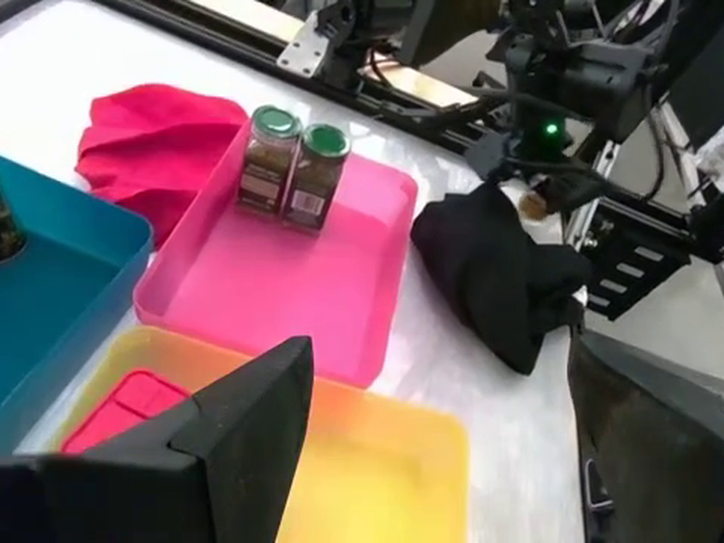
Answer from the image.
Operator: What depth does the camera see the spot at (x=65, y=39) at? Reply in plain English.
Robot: From the lens, the spot at (x=65, y=39) is about 0.595 meters away.
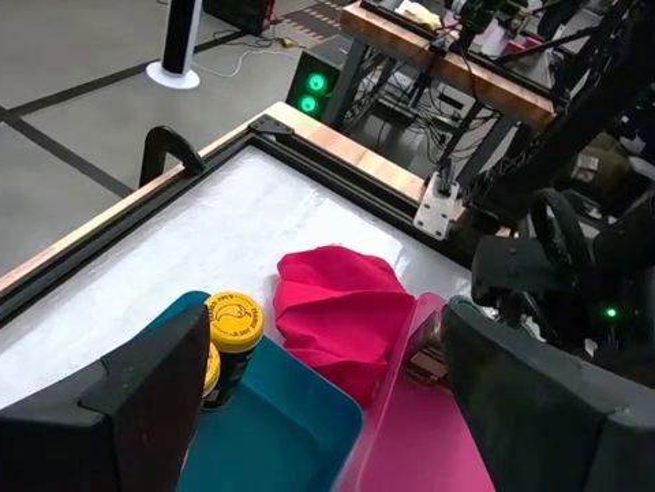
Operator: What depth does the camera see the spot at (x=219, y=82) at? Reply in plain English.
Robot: From the lens, the spot at (x=219, y=82) is about 2.690 meters away.
